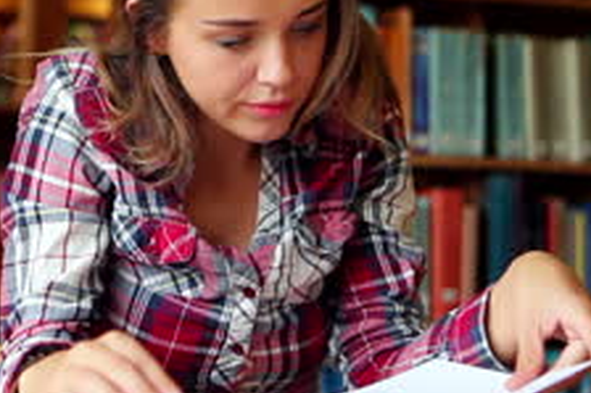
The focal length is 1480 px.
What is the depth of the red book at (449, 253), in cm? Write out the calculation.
Endpoints: (446, 187), (446, 312)
True size ≈ 25.5 cm
Size in pixels = 312 - 187 = 125 px
Distance = focal length × true size / size in pixels = 1480 × 25.5 / 125 = 301.9 cm
